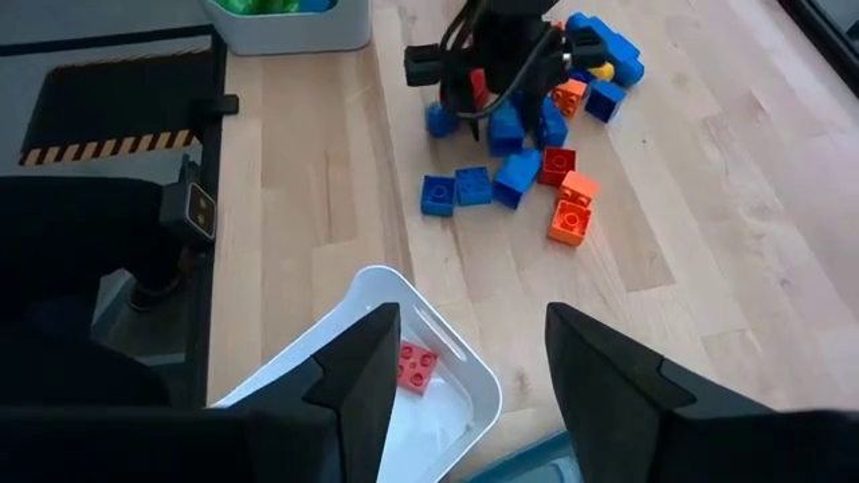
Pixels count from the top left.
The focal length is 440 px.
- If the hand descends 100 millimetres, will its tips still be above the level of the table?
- Yes.
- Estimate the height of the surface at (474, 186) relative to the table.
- Roughly 17 millimetres.
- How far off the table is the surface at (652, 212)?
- Roughly 0 millimetres.
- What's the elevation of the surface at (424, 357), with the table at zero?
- Roughly 17 millimetres.
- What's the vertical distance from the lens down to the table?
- Roughly 372 millimetres.
